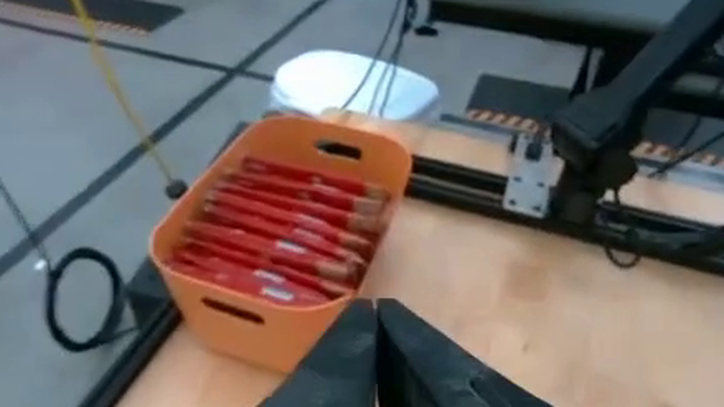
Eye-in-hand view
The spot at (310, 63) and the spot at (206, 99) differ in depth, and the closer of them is the spot at (310, 63).
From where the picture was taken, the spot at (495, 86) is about 284 cm away.
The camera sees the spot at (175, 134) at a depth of 228 cm.
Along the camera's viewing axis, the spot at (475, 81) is 286 cm out.
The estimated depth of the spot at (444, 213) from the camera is 69 cm.
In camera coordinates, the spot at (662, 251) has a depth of 64 cm.
